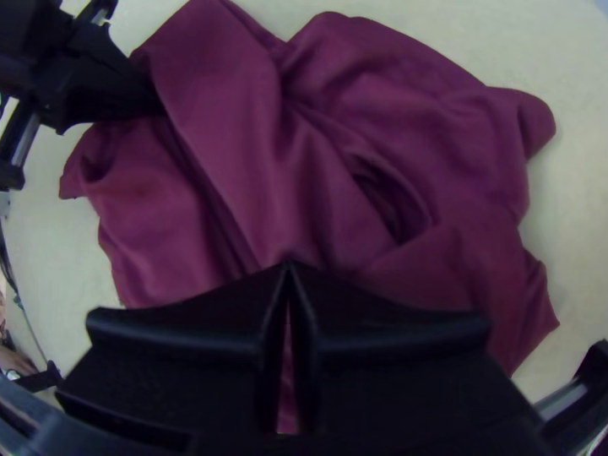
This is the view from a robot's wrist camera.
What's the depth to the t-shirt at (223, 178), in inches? 5
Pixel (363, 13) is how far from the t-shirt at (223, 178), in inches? 5
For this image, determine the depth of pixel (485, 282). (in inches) 5
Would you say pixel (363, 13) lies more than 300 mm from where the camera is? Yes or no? No.
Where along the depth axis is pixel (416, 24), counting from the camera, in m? 0.13
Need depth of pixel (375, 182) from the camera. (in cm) 13
